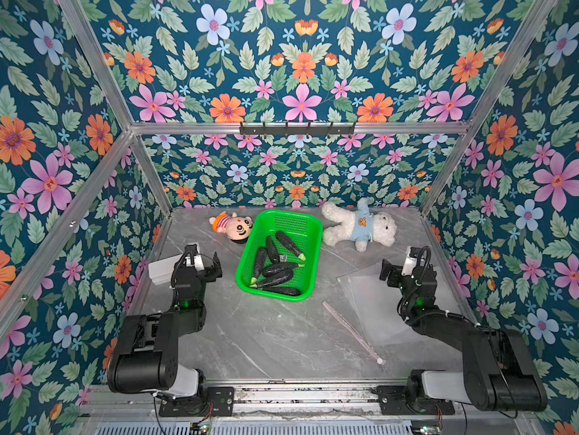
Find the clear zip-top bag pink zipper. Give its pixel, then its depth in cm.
(360, 337), 86.1 cm
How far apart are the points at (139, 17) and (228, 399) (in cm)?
106.0
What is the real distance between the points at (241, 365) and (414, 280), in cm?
55.8
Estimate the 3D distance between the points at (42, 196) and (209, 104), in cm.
53.8
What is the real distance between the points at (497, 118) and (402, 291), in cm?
63.7
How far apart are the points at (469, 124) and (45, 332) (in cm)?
139.1
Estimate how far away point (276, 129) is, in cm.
93.8
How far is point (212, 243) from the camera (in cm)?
110.3
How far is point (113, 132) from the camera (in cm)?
88.9
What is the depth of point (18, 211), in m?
0.578
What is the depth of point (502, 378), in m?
0.438
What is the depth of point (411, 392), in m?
0.676
